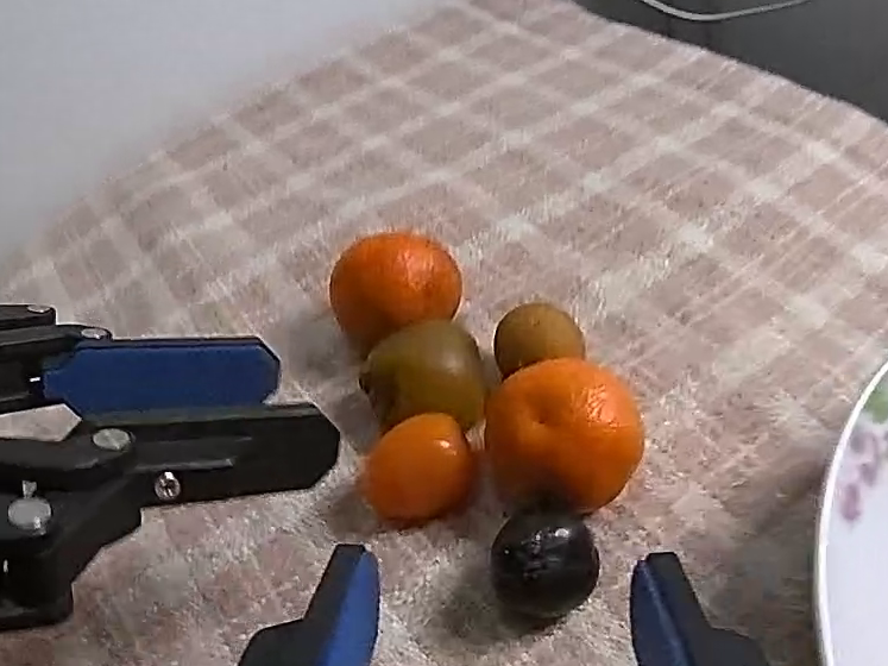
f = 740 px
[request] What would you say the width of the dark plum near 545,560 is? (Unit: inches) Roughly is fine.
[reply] 1
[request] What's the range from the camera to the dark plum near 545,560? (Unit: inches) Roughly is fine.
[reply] 6
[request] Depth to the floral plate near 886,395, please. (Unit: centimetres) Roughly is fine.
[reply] 15
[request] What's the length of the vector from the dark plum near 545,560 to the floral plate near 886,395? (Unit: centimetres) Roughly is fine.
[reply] 9
